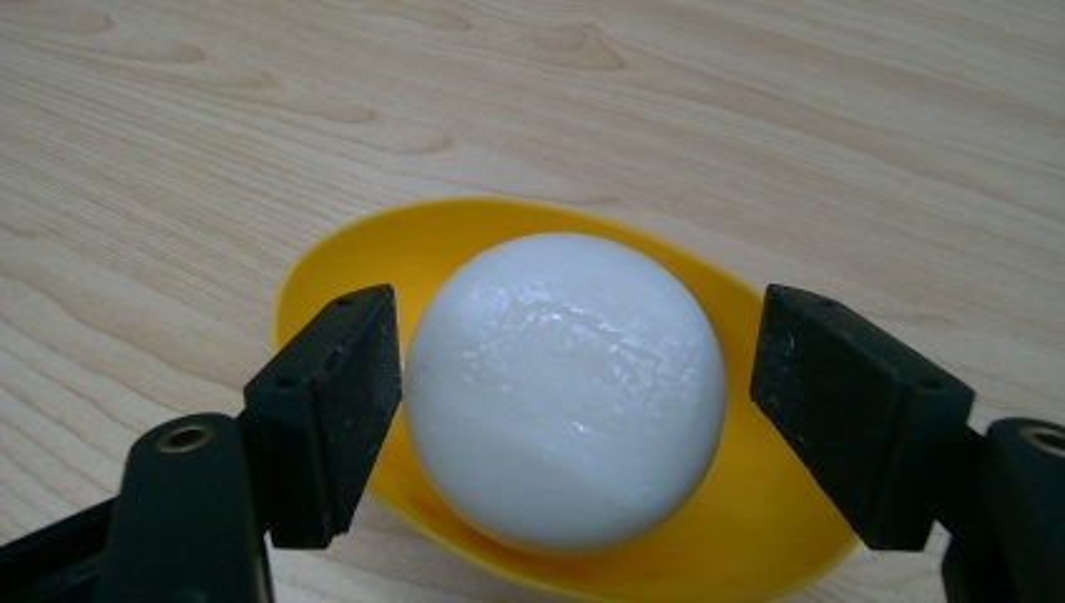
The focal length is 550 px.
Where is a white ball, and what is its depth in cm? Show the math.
Pixel: (563, 385)
Endpoints: (565, 234), (565, 548)
Span in the image = 548 - 234 = 314 px
Actual span ≈ 5.7 cm
Depth = focal length · actual span / span in the image = 550 · 5.7 / 314 = 10.0 cm
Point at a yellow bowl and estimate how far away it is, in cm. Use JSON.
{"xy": [757, 533], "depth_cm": 10.8}
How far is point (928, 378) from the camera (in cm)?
6.8
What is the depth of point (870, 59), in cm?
21.8
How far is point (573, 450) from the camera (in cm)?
9.8
